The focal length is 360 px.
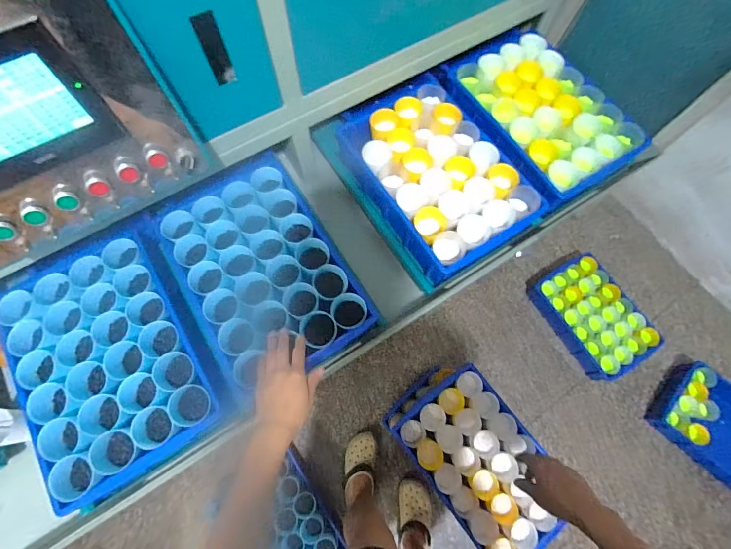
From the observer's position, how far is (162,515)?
112.1cm

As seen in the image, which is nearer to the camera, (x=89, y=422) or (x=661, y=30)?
(x=89, y=422)

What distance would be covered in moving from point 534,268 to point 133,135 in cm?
134.9

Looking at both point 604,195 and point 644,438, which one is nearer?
point 644,438

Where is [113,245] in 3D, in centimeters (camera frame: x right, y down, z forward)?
(-47.2, -5.5, 66.8)

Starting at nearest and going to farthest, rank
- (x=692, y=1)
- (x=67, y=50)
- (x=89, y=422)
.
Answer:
(x=67, y=50)
(x=89, y=422)
(x=692, y=1)

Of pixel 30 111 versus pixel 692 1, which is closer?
pixel 30 111

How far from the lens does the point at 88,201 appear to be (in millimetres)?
523

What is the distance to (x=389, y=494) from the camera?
1165 millimetres

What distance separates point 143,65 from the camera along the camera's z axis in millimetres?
456

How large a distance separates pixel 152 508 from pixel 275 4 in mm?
1392

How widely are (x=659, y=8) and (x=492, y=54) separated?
0.779m

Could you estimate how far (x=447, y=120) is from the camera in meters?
0.777

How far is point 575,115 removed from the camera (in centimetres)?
80.3

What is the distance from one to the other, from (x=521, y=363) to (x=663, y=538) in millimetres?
733

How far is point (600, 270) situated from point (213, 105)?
1351mm

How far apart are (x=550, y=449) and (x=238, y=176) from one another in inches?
51.41

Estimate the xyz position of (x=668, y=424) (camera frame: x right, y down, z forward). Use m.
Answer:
(1.046, 0.519, 1.232)

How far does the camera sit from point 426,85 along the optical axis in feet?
2.743

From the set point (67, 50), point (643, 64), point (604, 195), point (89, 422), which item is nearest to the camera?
point (67, 50)

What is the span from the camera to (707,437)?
3.914 ft

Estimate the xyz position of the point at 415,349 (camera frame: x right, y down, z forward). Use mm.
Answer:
(182, 273, 1294)

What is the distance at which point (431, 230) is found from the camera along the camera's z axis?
72.8 cm
